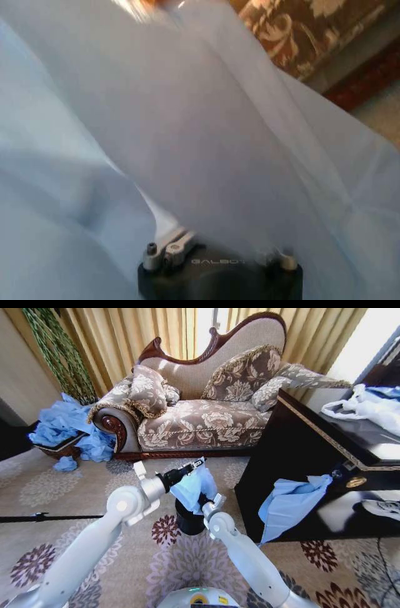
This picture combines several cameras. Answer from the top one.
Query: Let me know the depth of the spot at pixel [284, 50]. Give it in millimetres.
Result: About 565 millimetres.
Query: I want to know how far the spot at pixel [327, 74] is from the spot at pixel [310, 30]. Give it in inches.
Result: That's roughly 6.7 inches.
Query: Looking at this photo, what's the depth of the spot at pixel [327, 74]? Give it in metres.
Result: Roughly 0.647 metres.
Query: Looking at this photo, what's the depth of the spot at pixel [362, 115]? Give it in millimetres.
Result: 718 millimetres, roughly.
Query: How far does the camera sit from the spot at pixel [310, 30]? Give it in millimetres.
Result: Roughly 535 millimetres from the viewpoint.
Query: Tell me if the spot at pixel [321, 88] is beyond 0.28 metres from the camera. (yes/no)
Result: Yes
